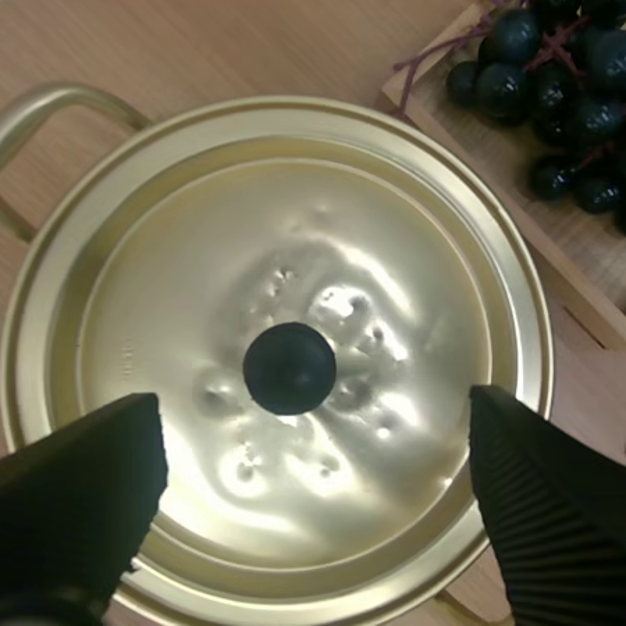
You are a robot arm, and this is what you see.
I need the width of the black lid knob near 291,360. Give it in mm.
~25 mm

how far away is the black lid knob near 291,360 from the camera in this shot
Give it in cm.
~14.2 cm

